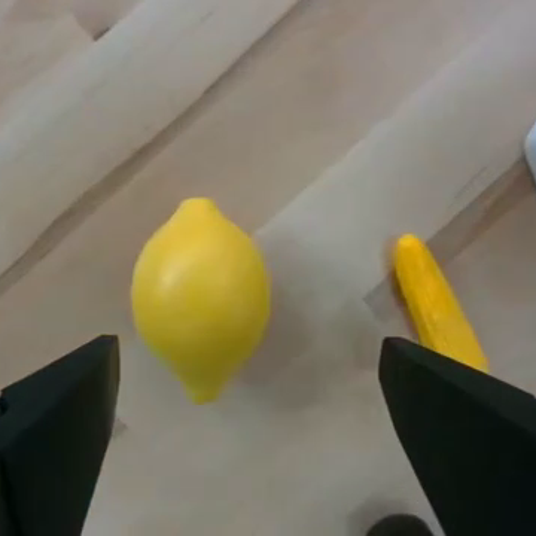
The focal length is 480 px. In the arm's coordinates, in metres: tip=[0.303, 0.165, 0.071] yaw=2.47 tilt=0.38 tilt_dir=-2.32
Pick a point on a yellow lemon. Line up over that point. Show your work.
Yellow lemon: at (201, 280)
Where the gripper would land: (240, 341)
Gap right in the picture ~ -0.012 m
Gap up in the picture ~ 0.018 m
Picture right, in the arm's axes = (cos(yaw), sin(yaw)) = (cos(2.47), sin(2.47)) = (-0.783, 0.622)
Picture up, in the arm's axes = (-sin(yaw), cos(yaw)) = (-0.622, -0.783)
Move = gap right * picture right + gap up * picture up = -0.012 * (-0.783, 0.622) + 0.018 * (-0.622, -0.783) = (-0.002, -0.022) m
New position = tip + move = (0.303, 0.165) + (-0.002, -0.022) = (0.301, 0.143) m
Distance to move = sqrt((-0.002)**2 + (-0.022)**2) = 0.022 m
Already lined up (within 0.02 m)? 0.022 >= 0.02, so no
